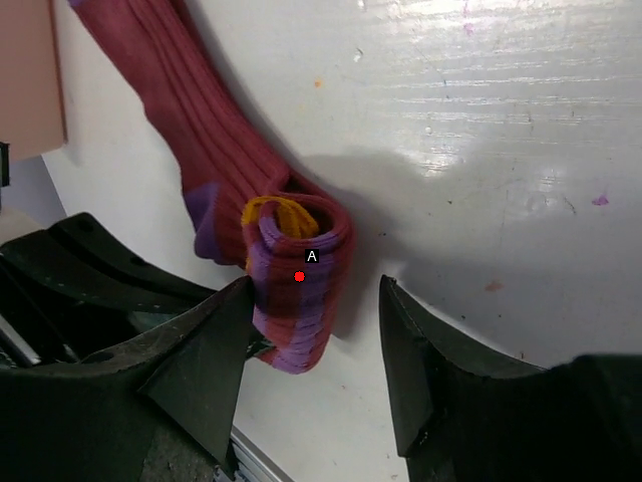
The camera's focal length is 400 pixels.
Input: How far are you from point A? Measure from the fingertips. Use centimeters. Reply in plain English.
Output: Roughly 1.0 centimetres.
